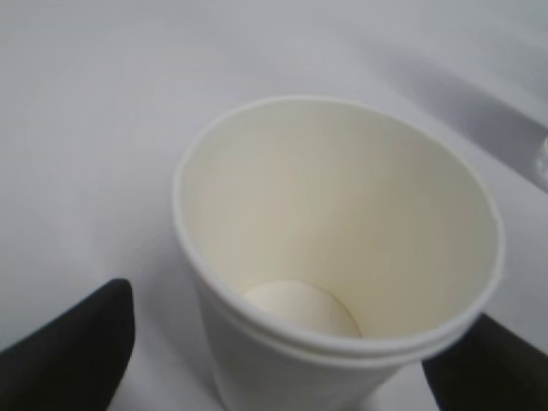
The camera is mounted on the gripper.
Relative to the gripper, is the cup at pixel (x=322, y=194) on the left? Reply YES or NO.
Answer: NO
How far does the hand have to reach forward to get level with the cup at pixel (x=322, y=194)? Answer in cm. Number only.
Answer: 3
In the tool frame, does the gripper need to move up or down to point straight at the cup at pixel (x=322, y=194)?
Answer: up
